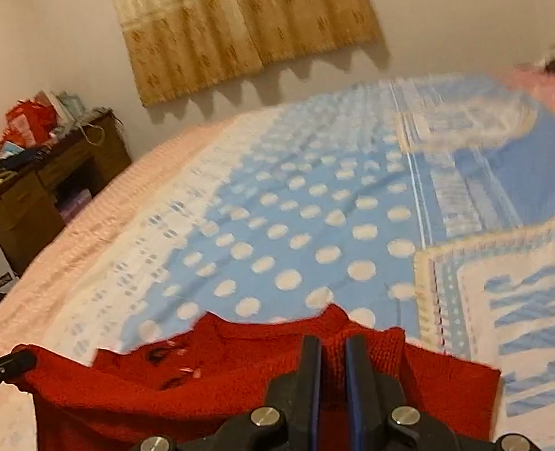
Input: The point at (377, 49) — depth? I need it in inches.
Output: I'd estimate 68.3in.
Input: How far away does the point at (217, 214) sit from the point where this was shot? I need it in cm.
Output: Roughly 63.1cm.
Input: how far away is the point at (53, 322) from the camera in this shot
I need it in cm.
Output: I'd say 52.6cm.
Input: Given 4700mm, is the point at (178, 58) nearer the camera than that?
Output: yep
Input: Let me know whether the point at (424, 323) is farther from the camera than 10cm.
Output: yep
